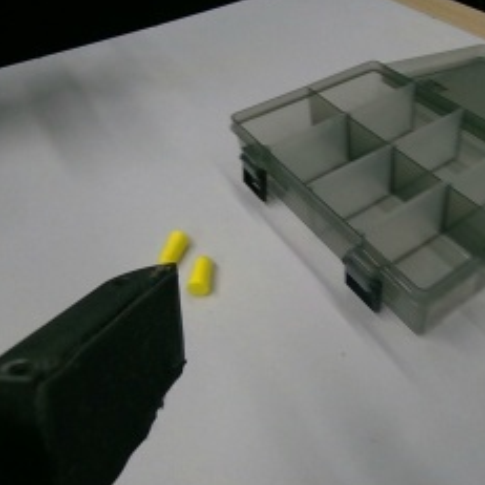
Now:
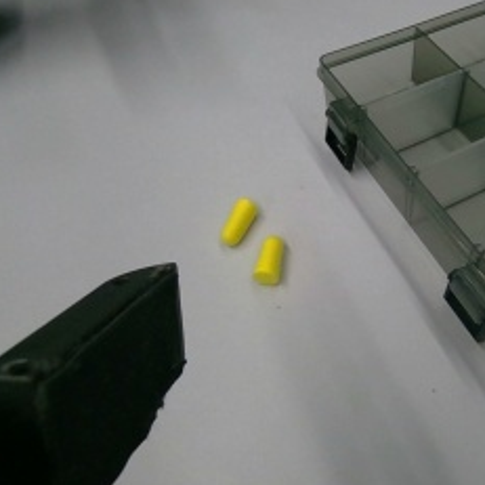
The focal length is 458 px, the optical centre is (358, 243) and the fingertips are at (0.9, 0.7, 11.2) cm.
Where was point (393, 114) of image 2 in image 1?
[293, 151]
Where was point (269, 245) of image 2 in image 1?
[199, 263]
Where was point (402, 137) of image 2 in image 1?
[305, 170]
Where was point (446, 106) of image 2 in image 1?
[337, 143]
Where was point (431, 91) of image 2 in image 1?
[322, 131]
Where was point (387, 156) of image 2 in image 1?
[293, 184]
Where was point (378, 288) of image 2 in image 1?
[294, 286]
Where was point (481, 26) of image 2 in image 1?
[362, 83]
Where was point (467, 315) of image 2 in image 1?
[360, 289]
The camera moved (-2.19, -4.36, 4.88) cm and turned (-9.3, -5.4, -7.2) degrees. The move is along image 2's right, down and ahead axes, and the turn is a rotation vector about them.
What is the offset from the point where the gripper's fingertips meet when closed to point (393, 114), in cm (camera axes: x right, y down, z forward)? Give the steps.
In image 1: (293, 151)
Lens distortion: small
With the camera's turn undone = (293, 151) rotated by (9.3, 5.4, 7.2) degrees = (352, 66)
Parallax in y = 66 − 114 = -48 px
Pixels from centre = 66 − 243 = -177 px
Depth = (focal length × move down − pixels from centre × move ahead) ÷ parallax = (458 × (-4.36) − (-177) × 4.88) ÷ (-48) = (-1996.88 − (-863.76)) ÷ (-48) = -1133.12 ÷ (-48) = 23.6 cm
Right of the camera = (x − centre x) × depth ÷ focal length = (393 − 358) × 23.6 ÷ 458 = 1.8 cm
Down from the camera = (y − centre y) × depth ÷ focal length = (114 − 243) × 23.6 ÷ 458 = -6.6 cm
From the fingertips = (right, down, depth) − fingertips = (1.8, -6.6, 23.6) − (0.9, 0.7, 11.2) = (0.9, -7.3, 12.4) cm
Between the fingers? no
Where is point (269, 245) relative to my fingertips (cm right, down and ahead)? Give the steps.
In image 1: (199, 263)
Lens distortion: small
With the camera's turn undone = (199, 263) rotated by (9.3, 5.4, 7.2) degrees = (248, 172)
Parallax in y = 172 − 245 = -73 px
Pixels from centre = 172 − 243 = -71 px
Depth = (focal length × move down − pixels from centre × move ahead) ÷ parallax = (458 × (-4.36) − (-71) × 4.88) ÷ (-73) = (-1996.88 − (-346.48)) ÷ (-73) = -1650.4 ÷ (-73) = 22.6 cm
Right of the camera = (x − centre x) × depth ÷ focal length = (269 − 358) × 22.6 ÷ 458 = -4.4 cm
Down from the camera = (y − centre y) × depth ÷ focal length = (245 − 243) × 22.6 ÷ 458 = 0.1 cm
From the fingertips = (right, down, depth) − fingertips = (-4.4, 0.1, 22.6) − (0.9, 0.7, 11.2) = (-5.3, -0.6, 11.4) cm
Between the fingers? no
